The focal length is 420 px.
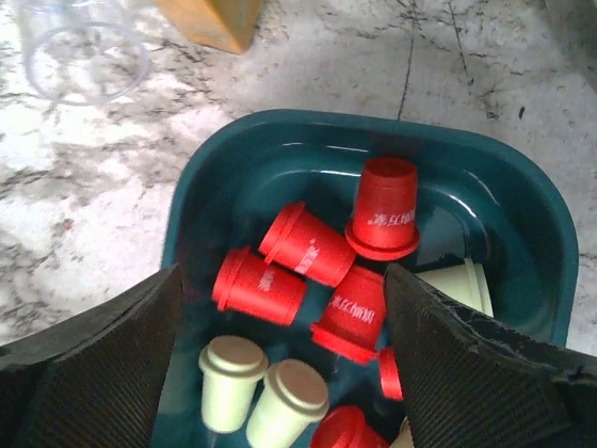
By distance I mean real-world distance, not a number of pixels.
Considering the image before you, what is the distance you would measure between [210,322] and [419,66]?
180 millimetres

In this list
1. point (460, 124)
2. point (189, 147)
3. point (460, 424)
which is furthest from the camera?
point (189, 147)

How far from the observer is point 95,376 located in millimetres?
81

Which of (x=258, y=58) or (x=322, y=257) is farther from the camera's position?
(x=258, y=58)

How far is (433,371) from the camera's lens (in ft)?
0.328

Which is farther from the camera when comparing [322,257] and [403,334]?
[322,257]

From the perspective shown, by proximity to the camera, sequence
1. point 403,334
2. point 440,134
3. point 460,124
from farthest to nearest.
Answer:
point 460,124 → point 440,134 → point 403,334

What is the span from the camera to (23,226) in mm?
268

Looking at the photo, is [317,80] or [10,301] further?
[10,301]

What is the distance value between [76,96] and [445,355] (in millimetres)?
267

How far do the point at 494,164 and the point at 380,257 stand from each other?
0.064 meters

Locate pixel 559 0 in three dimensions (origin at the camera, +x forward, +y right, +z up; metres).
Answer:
(0.200, 0.124, 0.106)

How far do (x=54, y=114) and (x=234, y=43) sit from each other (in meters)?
0.130

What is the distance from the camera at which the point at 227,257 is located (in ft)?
0.718

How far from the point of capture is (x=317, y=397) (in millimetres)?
206

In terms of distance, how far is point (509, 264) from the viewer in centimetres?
20.0

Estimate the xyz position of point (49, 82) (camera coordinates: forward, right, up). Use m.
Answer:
(0.265, -0.161, 0.091)

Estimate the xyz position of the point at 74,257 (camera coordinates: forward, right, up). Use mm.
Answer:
(262, -143, -21)

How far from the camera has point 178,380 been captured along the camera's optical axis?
0.668 ft

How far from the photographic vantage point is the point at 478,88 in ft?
0.732

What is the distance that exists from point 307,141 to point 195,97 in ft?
0.296

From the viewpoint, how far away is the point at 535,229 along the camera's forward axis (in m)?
0.173

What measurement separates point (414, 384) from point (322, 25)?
199mm
